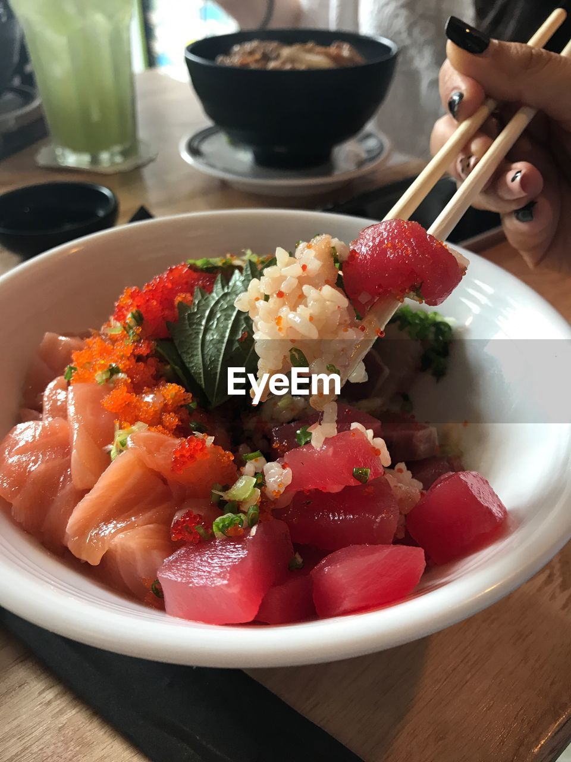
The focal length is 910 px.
Checking: how far is the rice grain clump at 304,314 from my camera right now? Use mm.
298 millimetres

Tell me how far into the scene the wooden chopstick at 462,136 sits, measured from the camera. Use mm.
388 millimetres

Would the black bowl at 291,96 be more than 200 millimetres from the camera in this shot? Write 1 for yes and 0 for no.
1

i need the depth for the white saucer plate at 280,180
Use mm.
571 millimetres

Is it the surface at 416,337 or the surface at 559,183 that's farther from the camera?
the surface at 559,183

Does the surface at 420,64 appear deeper in the image than the surface at 419,464? Write 1 for yes and 0 for no.
1

